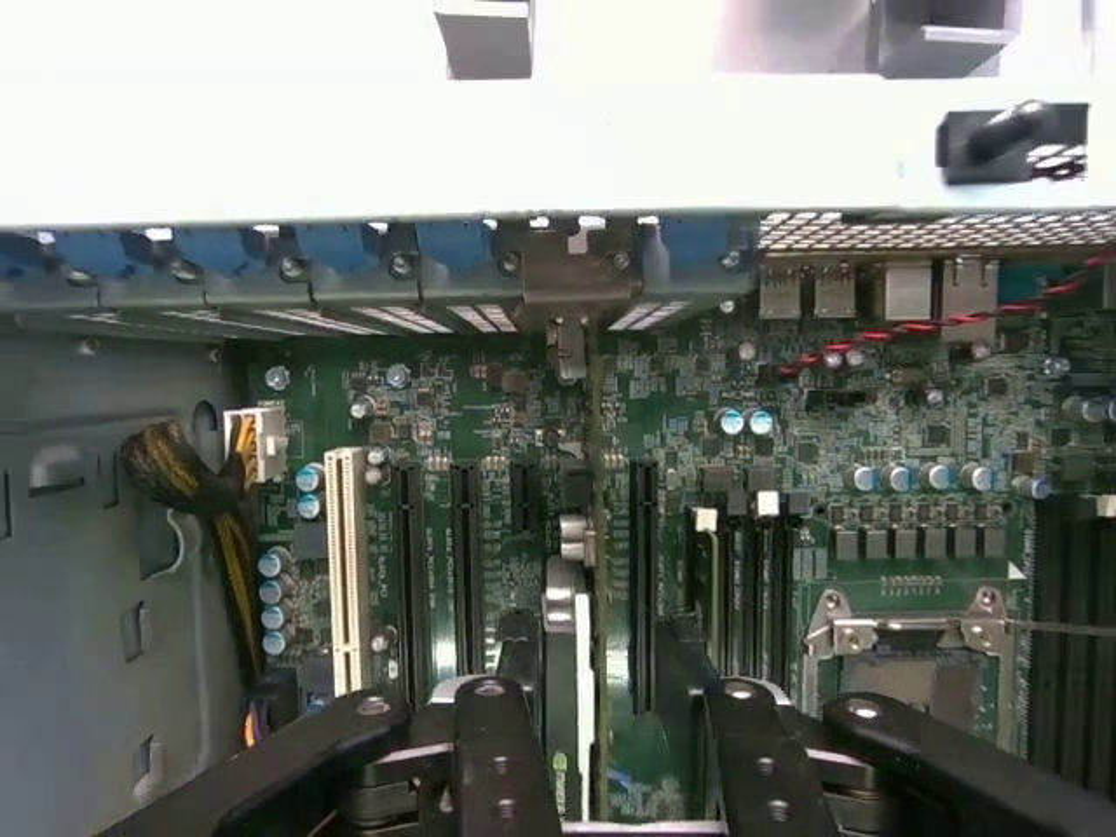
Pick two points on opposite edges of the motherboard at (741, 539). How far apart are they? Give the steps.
Real size ~ 29.4 cm
Endpoints: (265, 612), (1101, 484)
Size in the image = sqrt((1101 - 265)**2 + (612 - 484)**2) = 846 px
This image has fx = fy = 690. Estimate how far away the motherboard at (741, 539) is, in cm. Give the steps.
Depth = focal length * real size / size in the image = 690 * 29.4 / 846 = 24.0 cm
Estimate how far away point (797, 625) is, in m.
0.242
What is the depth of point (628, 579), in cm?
24.0
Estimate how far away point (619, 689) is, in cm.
24.3
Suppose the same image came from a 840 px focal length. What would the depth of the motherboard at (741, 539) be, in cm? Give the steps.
Depth = focal length * real size / size in the image = 840 * 29.4 / 846 = 29.2 cm
